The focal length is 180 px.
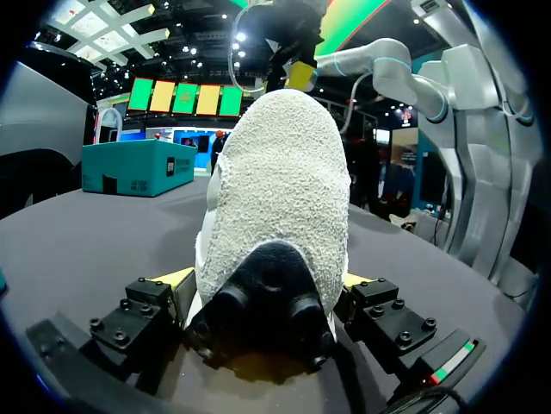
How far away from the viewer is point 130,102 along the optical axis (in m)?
3.660

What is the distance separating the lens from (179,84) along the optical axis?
14.464 ft

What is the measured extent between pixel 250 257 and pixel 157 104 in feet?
21.189

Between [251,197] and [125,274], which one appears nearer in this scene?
[251,197]

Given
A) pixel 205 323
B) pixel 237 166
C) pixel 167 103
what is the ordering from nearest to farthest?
pixel 205 323 → pixel 237 166 → pixel 167 103

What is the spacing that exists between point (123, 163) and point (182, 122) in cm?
558.6

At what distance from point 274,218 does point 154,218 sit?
26.5 cm

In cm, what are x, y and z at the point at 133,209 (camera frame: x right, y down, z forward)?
(-26.2, 0.5, 27.8)

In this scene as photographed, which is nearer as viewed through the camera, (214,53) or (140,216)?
(140,216)

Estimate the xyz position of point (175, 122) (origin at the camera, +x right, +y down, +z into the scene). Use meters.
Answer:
(-2.950, -2.609, 4.719)

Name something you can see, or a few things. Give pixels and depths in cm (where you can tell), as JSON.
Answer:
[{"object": "teal cardboard box", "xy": [138, 168], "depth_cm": 35.3}, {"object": "dark grey tabletop", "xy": [77, 234]}, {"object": "white rough-textured shoe", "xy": [279, 189], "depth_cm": 7.1}]

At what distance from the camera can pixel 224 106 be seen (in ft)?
15.995

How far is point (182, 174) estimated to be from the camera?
0.575m

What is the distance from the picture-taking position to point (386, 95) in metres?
0.373

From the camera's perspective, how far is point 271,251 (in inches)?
2.44

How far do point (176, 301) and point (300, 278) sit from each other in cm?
6.1

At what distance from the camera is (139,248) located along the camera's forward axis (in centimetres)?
16.2

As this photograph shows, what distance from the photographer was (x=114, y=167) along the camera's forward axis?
13.33 inches
